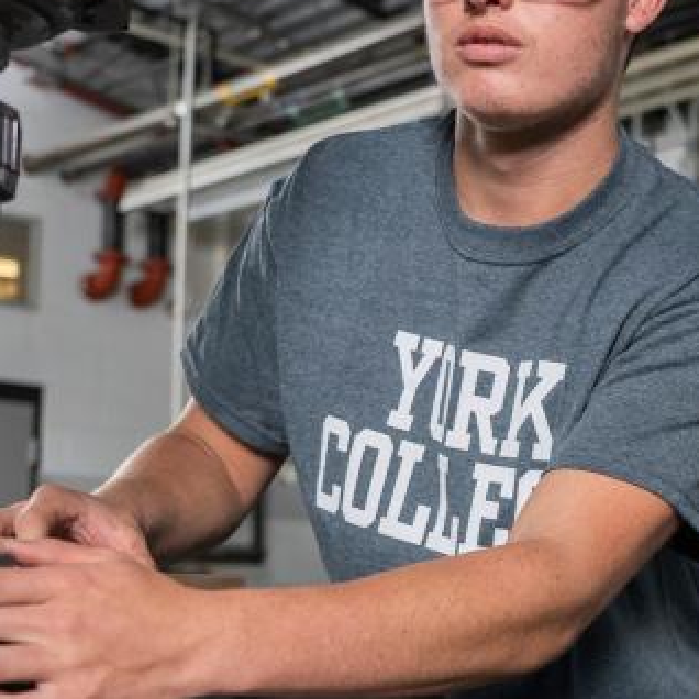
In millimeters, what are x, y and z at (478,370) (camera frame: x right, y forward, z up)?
(87, 1074, -15)

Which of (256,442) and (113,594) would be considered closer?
(113,594)

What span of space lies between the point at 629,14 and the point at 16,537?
561mm

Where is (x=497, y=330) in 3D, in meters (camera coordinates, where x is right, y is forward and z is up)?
(0.10, 1.08, 0.01)

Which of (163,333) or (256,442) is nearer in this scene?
(256,442)

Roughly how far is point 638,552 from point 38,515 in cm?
38

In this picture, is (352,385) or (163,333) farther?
(163,333)

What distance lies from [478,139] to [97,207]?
547cm

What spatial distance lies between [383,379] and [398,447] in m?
0.05

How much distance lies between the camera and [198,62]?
5.79 m

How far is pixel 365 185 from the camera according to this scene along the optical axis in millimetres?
1198

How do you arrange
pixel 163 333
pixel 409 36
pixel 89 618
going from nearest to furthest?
1. pixel 89 618
2. pixel 409 36
3. pixel 163 333

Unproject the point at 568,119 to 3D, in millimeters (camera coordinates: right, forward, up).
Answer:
(150, 1097, 155)

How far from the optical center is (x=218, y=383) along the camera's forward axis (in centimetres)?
128

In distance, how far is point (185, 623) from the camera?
72cm

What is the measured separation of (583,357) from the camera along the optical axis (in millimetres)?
1030

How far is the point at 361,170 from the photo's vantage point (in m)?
1.21

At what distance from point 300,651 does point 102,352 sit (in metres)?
5.73

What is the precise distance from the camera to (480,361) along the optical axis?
1075 mm

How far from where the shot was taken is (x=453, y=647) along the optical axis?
2.55 feet

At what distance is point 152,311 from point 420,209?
18.0 feet

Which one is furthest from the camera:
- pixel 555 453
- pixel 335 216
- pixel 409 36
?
pixel 409 36

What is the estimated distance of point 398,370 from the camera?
1111mm
